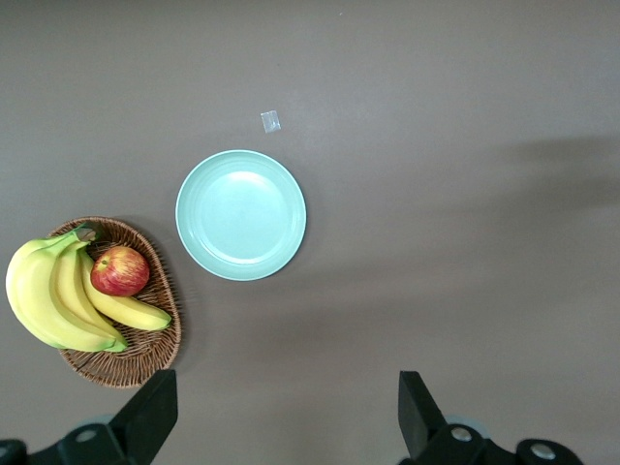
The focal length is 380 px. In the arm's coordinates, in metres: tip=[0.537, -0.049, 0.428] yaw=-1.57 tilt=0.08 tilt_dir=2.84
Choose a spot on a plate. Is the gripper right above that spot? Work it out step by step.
Plate: pixel (239, 202)
Going straight down, the gripper lands at: (313, 232)
Offset right in the picture ≈ -0.112 m
Offset up in the picture ≈ 0.047 m
Picture right, in the arm's axes = (cos(yaw), sin(yaw)) = (cos(-1.57), sin(-1.57)) = (0.001, -1.000)
Picture up, in the arm's axes = (-sin(yaw), cos(yaw)) = (1.000, 0.001)
Move = offset right * picture right + offset up * picture up = -0.112 * (0.001, -1.000) + 0.047 * (1.000, 0.001) = (0.047, 0.112) m
Goal = tip + move = (0.537, -0.049) + (0.047, 0.112) = (0.584, 0.063) m
Length of the move = sqrt(0.047^2 + 0.112^2) = 0.121 m
Lined up (within 0.02 m)? 0.121 >= 0.02, so no
